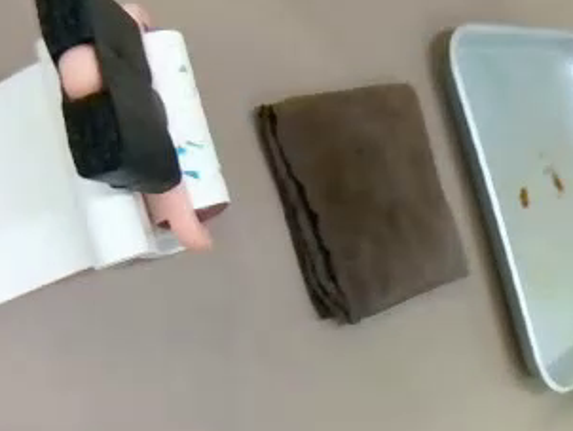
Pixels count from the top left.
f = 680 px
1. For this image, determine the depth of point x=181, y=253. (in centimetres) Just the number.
41.5
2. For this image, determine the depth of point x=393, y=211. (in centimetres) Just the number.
51.9
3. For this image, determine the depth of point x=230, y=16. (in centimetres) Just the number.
47.7
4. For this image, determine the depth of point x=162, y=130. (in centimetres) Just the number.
30.1
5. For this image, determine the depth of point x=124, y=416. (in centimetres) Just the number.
36.8
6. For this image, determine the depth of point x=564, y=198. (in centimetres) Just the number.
70.3
